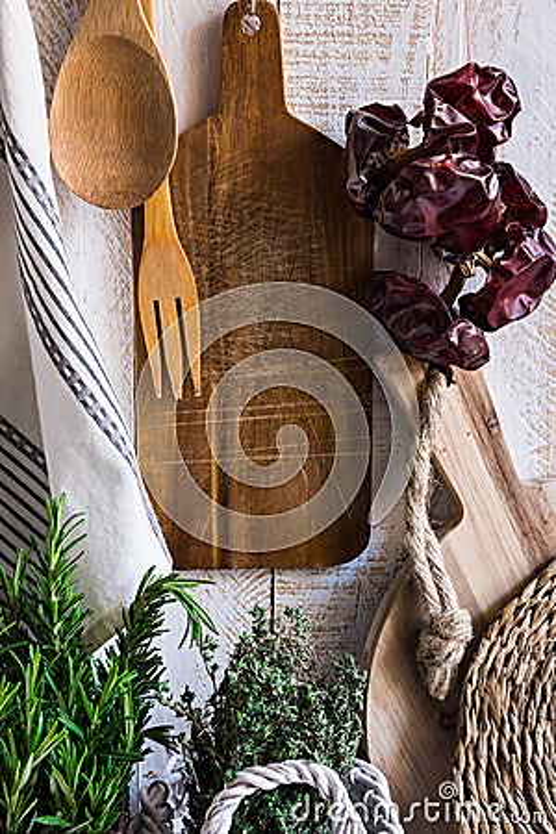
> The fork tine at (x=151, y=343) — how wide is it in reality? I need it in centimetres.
0.9 centimetres.
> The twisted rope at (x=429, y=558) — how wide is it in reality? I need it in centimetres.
2.0 centimetres.
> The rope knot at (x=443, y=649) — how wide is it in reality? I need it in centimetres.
2.9 centimetres.
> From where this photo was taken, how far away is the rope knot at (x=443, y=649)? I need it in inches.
48.4 inches.
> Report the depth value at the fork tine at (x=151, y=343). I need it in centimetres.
124.5 centimetres.
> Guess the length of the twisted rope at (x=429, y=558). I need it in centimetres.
21.8 centimetres.
